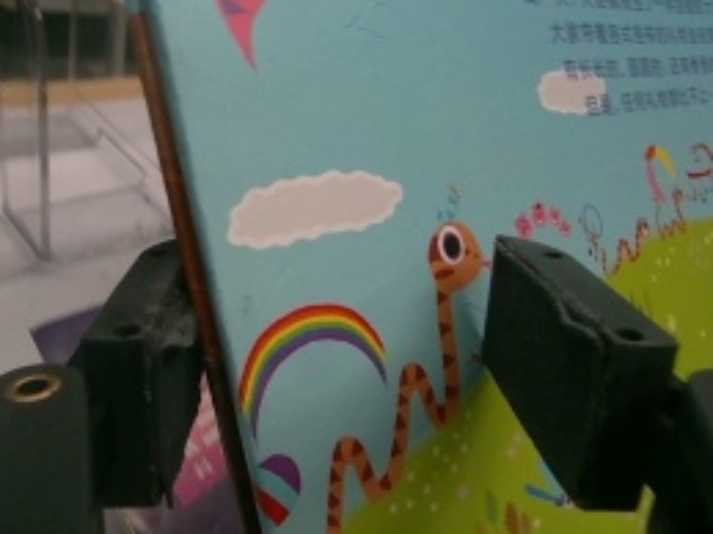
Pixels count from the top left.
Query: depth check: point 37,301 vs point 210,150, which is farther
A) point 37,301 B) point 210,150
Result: A) point 37,301
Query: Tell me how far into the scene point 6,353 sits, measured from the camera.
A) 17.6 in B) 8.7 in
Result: B) 8.7 in
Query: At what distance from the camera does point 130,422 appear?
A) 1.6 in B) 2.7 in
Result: B) 2.7 in
